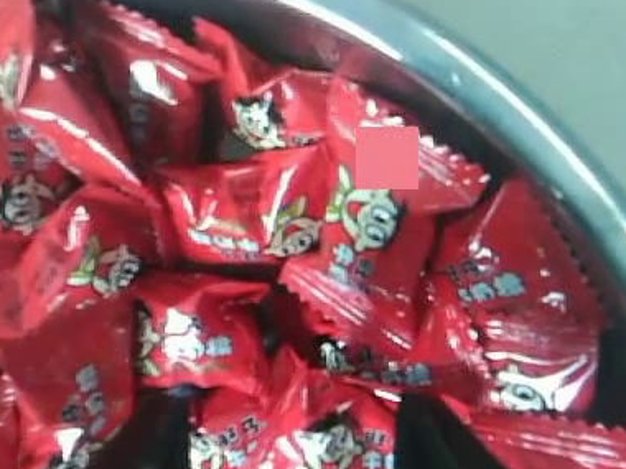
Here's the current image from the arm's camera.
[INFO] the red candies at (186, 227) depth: 155 millimeters
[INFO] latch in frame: No
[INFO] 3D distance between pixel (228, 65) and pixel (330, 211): 32 millimeters
